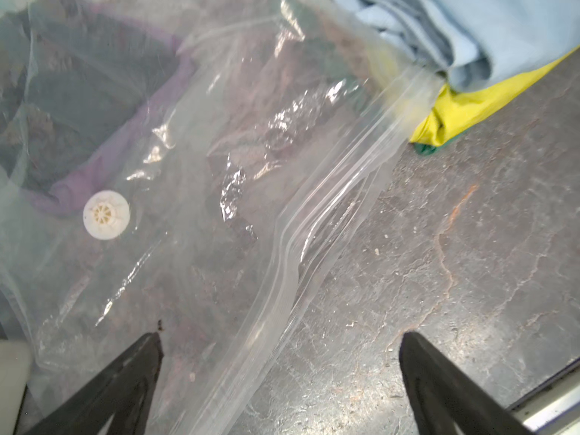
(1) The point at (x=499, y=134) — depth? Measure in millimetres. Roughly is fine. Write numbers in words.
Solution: Two hundred ninety-nine millimetres.
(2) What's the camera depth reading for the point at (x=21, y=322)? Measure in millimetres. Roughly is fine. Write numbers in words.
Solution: Two hundred sixty-six millimetres.
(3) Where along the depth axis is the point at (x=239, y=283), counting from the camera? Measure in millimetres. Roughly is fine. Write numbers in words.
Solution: Two hundred sixty-eight millimetres.
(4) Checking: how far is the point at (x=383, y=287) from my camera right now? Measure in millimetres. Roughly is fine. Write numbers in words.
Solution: Two hundred sixty-three millimetres.
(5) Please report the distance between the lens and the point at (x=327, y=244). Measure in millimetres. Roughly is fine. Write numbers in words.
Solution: Two hundred seventy-six millimetres.
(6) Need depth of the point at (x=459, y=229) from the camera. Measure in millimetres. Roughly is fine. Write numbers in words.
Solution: Two hundred seventy-five millimetres.
